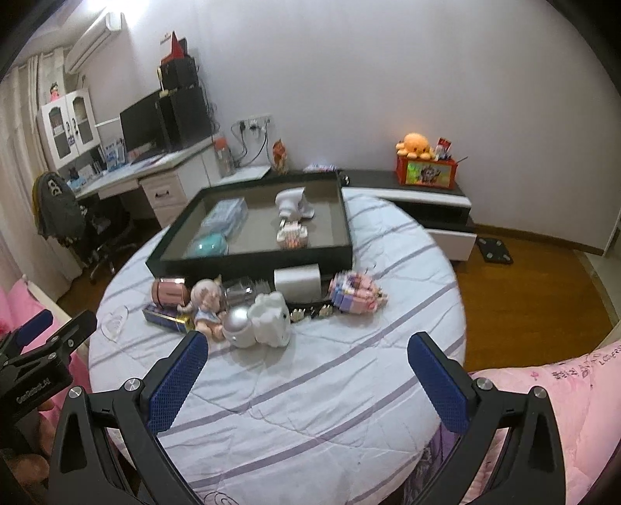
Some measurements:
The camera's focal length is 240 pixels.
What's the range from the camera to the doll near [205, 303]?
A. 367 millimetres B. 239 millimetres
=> B
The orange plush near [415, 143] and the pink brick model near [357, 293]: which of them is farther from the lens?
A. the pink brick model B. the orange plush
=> B
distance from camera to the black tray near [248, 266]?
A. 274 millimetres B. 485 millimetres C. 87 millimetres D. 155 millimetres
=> A
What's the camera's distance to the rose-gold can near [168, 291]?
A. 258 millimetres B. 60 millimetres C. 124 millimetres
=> A
